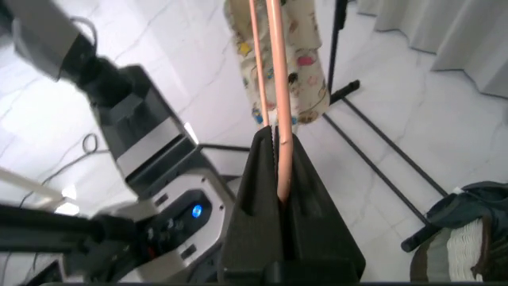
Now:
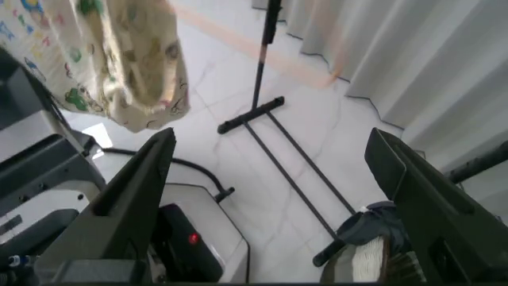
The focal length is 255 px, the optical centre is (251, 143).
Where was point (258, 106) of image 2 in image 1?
[332, 92]
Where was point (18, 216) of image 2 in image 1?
[165, 194]
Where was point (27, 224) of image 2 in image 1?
[172, 199]
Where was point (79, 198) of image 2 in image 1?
[202, 180]
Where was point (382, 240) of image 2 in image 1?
[481, 222]
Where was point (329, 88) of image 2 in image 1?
[410, 64]
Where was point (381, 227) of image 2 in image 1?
[480, 208]
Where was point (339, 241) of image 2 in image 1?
[431, 225]
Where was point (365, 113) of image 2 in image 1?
[458, 86]
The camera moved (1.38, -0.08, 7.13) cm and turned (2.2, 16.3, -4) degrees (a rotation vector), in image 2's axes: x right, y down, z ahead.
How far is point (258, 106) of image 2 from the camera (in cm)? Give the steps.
Same point in image 1: (332, 92)
Lens distortion: small
Corrected for the turn = (332, 92) rotated by (-2.2, -16.3, 4) degrees = (259, 107)
Shift in x = 259 − 258 = 1 px, too small to triangulate
Depth by eye ≈ 137.4 cm
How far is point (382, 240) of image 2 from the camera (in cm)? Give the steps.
Same point in image 1: (481, 222)
Lens distortion: too large to triangulate
Depth by eye ≈ 60.0 cm
